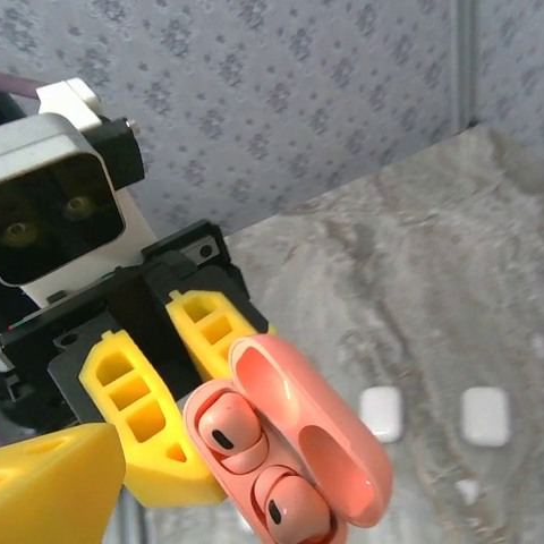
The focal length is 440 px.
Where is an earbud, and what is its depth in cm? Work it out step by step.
Location: (231, 431)
Edge pixels: (211, 404), (260, 464)
Size in the image = √((260 − 211)² + (464 − 404)²) = 77 px
True size ≈ 2.1 cm
Distance from the camera = focal length × true size ÷ size in the image = 440 × 2.1 ÷ 77 = 12.0 cm
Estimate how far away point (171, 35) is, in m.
0.60
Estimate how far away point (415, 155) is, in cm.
80.3
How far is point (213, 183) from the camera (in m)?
0.76
